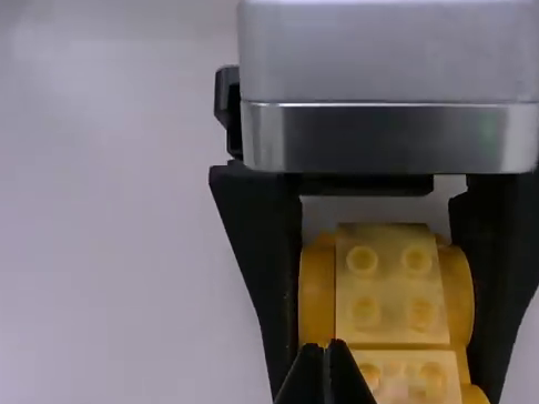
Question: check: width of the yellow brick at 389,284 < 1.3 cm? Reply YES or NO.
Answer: NO

